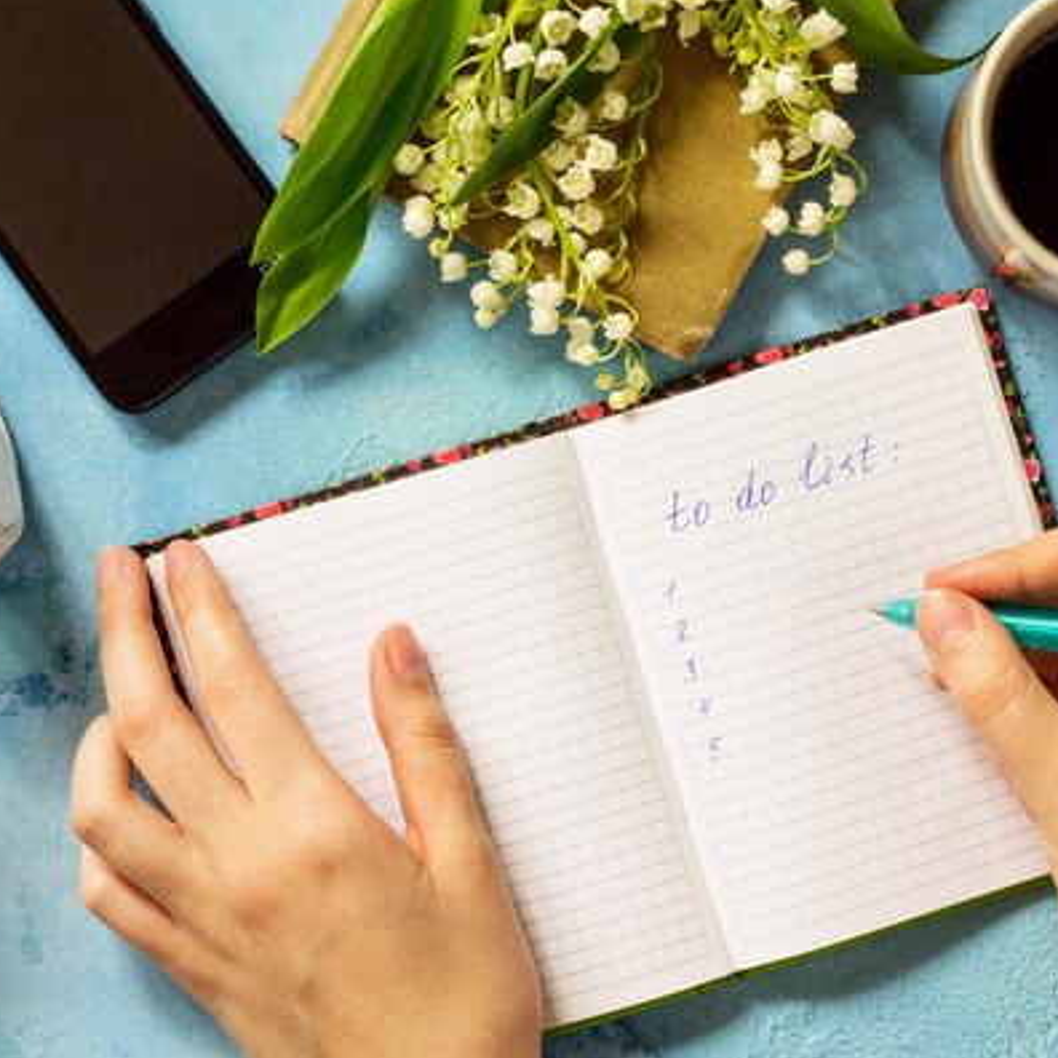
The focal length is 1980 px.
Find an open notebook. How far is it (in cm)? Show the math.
Position in the image: (682, 653)
Endpoints: (177, 653), (1035, 524)
Apparent size = sqrt((1035 - 177)^2 + (653 - 524)^2) = 868 px
Actual size: about 23.8 cm
Depth = focal length * actual size / apparent size = 1980 * 23.8 / 868 = 54.3 cm
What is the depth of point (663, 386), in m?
0.548
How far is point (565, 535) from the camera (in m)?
0.543
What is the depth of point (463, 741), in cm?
54.1
